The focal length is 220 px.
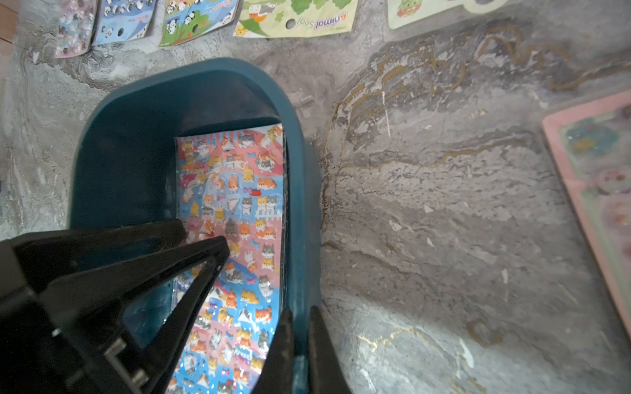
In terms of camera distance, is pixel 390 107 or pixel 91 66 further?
pixel 91 66

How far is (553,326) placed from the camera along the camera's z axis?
0.338 ft

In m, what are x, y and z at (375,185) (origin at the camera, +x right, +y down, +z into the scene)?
(0.045, -0.005, 0.137)

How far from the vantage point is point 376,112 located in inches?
5.49

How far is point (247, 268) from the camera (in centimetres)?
15.8

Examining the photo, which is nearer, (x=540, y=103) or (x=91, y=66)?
(x=540, y=103)

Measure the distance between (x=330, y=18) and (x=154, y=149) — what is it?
16.2 cm

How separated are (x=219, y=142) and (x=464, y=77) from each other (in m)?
0.16

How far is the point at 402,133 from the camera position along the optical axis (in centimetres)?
13.3

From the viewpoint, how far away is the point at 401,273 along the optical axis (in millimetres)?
129

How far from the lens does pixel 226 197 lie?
0.17 m

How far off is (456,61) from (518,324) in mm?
131

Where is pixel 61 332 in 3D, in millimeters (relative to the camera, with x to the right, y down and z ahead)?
(-93, 50, 85)

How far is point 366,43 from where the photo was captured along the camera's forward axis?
0.473 ft

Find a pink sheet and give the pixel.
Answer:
(597, 170)

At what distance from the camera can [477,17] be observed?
4.78 inches

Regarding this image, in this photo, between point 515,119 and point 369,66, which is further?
point 369,66

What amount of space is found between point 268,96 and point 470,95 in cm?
11.0
